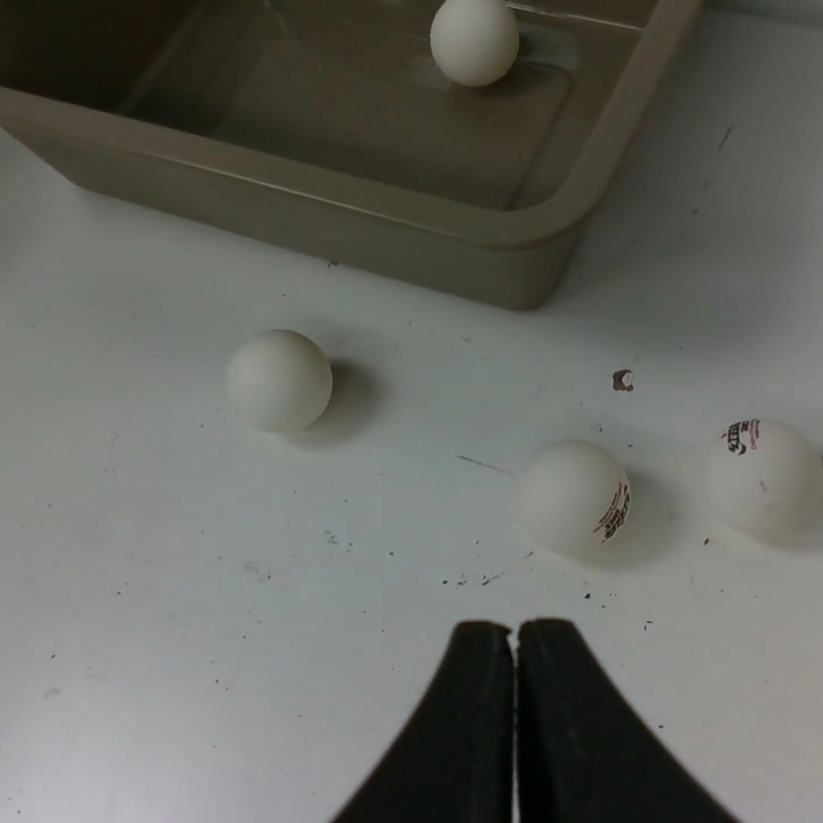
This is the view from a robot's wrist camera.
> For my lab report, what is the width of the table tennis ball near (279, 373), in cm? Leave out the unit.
3.8
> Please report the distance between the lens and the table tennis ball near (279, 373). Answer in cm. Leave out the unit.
38.2
